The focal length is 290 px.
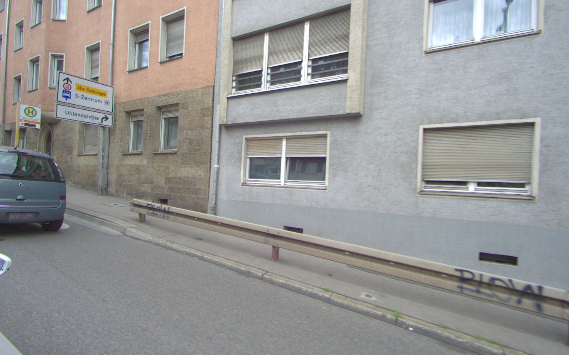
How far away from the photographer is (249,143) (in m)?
8.14

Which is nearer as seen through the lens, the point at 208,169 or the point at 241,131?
the point at 241,131

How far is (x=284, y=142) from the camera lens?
755 cm

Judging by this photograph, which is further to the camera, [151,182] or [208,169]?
[151,182]

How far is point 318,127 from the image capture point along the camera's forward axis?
272 inches

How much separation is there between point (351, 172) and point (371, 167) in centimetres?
44

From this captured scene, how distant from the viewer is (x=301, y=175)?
7287mm

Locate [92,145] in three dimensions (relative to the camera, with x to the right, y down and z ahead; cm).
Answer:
(-839, -165, 1265)

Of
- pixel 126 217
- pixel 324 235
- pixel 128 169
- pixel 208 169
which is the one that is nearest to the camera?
pixel 324 235

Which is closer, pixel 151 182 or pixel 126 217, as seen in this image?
pixel 126 217

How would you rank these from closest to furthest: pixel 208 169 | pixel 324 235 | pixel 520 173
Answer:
pixel 520 173
pixel 324 235
pixel 208 169

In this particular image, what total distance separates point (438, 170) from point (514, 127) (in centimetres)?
138

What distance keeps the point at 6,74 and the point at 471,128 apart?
24.1 meters

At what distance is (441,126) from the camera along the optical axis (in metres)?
5.67

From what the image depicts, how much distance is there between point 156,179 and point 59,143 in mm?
7504

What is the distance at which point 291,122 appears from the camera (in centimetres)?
731

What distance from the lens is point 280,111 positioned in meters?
7.25

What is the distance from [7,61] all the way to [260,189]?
2004cm

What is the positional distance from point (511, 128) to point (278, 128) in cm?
482

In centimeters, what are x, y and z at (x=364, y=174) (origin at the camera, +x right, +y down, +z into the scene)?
(171, -22, 634)

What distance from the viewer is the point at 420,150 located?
5789mm

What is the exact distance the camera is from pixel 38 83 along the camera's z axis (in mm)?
13742

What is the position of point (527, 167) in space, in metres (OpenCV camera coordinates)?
(4.14, -0.30, 5.02)
